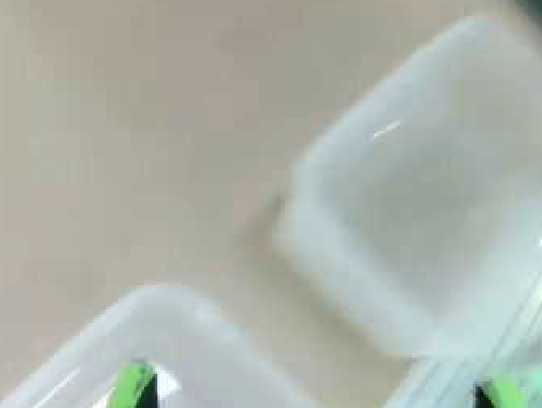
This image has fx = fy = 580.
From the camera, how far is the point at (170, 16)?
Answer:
About 590 mm
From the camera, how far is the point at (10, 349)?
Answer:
About 405 mm
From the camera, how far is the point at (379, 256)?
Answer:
About 547 mm
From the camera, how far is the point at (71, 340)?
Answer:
About 423 mm
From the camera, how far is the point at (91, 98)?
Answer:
About 520 mm
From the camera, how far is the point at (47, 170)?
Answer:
About 476 mm
